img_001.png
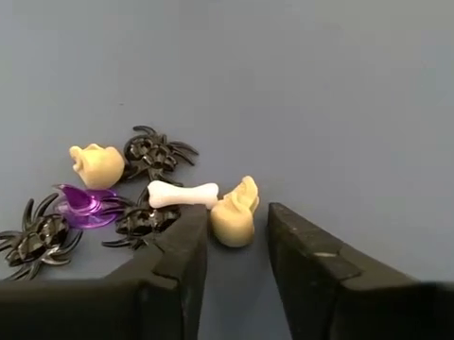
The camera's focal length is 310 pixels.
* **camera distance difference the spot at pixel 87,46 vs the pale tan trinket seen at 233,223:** 4.3 cm
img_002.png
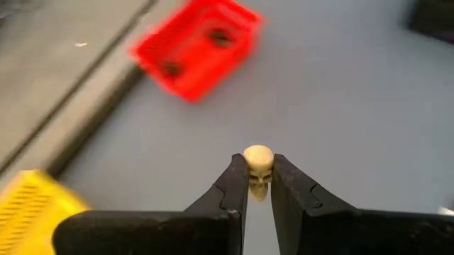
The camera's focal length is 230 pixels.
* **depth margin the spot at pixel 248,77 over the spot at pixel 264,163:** 22.4 cm
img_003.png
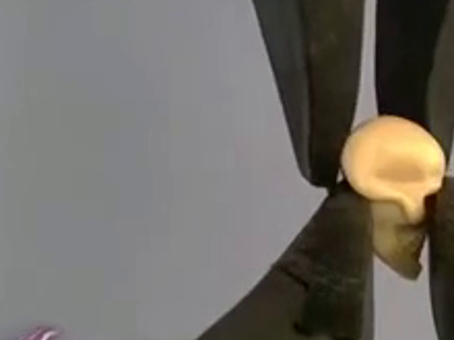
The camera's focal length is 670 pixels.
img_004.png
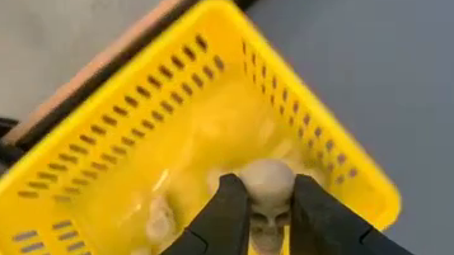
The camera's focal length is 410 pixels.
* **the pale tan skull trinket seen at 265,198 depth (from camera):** 10.1 cm
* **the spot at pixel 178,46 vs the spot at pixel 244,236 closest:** the spot at pixel 244,236
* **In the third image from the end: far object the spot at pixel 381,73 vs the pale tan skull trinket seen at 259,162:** the spot at pixel 381,73
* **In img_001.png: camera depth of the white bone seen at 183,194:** 10.9 cm
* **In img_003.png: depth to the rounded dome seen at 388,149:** 9.9 cm
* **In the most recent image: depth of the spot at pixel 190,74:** 19.8 cm
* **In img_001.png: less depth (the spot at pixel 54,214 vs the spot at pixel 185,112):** the spot at pixel 54,214
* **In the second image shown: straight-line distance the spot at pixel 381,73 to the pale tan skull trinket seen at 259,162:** 27.6 cm
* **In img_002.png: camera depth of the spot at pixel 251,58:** 33.6 cm
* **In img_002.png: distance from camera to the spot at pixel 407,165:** 24.3 cm
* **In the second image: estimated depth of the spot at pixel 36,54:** 153.4 cm
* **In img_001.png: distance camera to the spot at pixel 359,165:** 12.2 cm
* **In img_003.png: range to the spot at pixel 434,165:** 9.9 cm
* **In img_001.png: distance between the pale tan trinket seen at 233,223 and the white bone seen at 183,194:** 2.2 cm
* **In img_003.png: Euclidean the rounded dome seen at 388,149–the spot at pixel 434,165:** 0.8 cm
